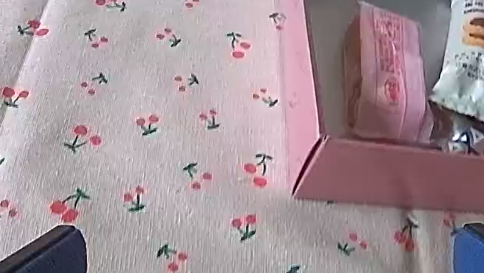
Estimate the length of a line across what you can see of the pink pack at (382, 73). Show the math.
Actual size ≈ 4.0 cm
Edges: (345, 74), (424, 72)
Size in pixels = √((424 - 345)² + (74 - 72)²) = 79 px
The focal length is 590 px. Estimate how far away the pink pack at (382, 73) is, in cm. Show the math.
Distance = focal length × actual size / size in pixels = 590 × 4.0 / 79 = 29.9 cm
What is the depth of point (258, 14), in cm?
33.2
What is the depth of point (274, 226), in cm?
24.3
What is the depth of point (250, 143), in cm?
27.1
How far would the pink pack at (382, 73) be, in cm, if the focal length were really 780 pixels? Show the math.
Distance = focal length × actual size / size in pixels = 780 × 4.0 / 79 = 39.5 cm
